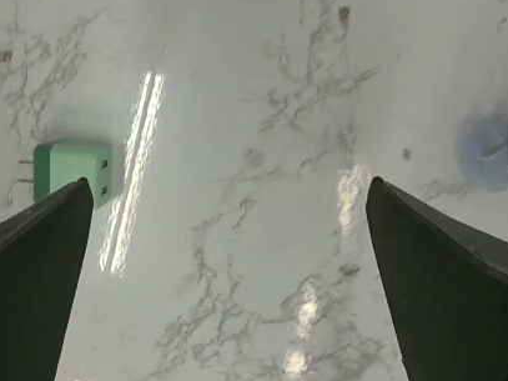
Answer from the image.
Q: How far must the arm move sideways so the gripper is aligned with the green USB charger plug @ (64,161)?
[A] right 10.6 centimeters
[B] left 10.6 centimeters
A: B
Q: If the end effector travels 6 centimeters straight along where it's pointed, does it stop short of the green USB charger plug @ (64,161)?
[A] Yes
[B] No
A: A
